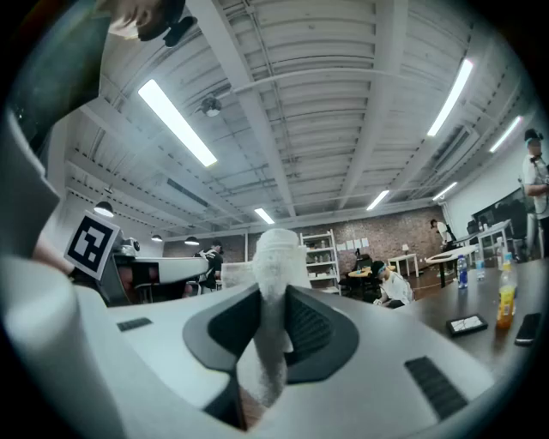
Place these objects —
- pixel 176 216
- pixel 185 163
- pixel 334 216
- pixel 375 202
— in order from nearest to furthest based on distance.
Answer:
1. pixel 185 163
2. pixel 375 202
3. pixel 176 216
4. pixel 334 216

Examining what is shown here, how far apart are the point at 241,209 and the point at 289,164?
258.9cm

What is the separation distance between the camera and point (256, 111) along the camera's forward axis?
127.2 cm

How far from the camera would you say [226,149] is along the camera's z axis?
84.12 inches

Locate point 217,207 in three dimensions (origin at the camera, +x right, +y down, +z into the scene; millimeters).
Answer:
(-1585, -278, 3436)

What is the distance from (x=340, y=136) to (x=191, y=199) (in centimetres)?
361.3

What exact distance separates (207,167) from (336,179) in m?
3.144

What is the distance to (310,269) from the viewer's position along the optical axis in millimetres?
4127

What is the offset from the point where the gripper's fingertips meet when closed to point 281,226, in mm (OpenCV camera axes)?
(290, 321, 4818)

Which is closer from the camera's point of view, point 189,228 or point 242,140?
point 242,140

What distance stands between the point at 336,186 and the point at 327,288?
10.523 ft

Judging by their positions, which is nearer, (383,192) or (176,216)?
(383,192)

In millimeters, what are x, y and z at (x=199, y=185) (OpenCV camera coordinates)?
(-1734, -728, 2720)

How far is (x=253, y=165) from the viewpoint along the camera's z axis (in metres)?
2.592

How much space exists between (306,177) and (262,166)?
1121mm

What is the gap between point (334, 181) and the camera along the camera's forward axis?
323.4 centimetres

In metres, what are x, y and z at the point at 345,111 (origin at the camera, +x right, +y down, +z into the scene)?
(1.072, -1.606, 1.490)

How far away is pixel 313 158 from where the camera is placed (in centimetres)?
246.8

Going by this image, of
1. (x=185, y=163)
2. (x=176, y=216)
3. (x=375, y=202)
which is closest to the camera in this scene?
(x=185, y=163)

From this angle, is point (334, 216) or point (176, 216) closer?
point (176, 216)

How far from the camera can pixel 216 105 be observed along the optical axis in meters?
0.980

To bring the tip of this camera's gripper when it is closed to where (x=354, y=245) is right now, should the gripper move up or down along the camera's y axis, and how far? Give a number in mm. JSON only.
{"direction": "down", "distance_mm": 955}

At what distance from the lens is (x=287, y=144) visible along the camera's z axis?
2.136m

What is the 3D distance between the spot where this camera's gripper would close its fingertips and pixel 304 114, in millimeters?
2237

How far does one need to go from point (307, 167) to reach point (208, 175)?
2.270 metres

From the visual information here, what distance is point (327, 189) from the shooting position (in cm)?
364.7

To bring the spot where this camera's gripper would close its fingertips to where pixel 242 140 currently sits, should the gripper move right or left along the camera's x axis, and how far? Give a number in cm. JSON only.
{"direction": "left", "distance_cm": 54.0}
